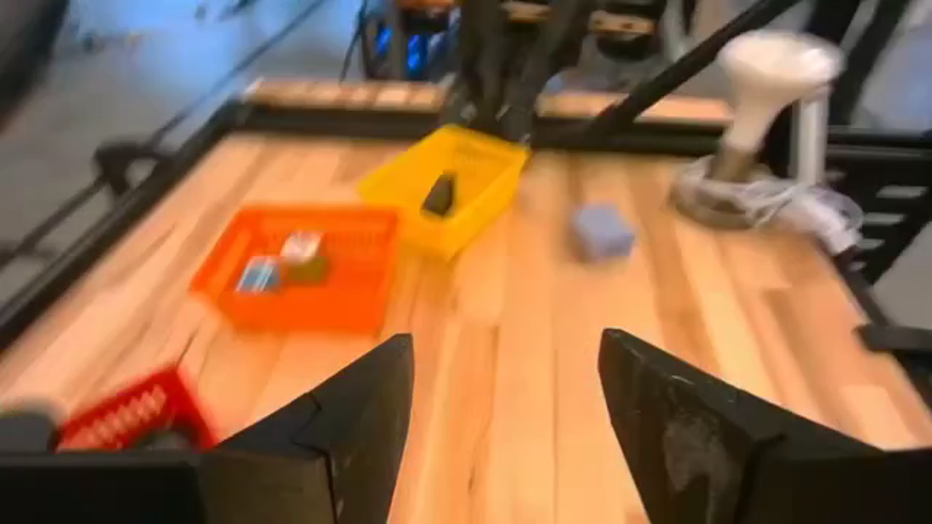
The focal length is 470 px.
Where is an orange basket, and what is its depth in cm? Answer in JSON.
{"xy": [341, 304], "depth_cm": 36.1}
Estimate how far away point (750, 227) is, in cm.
49.6
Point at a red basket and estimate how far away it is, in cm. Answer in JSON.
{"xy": [153, 405], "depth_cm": 30.4}
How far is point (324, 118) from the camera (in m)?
0.660
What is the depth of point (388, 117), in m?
0.665
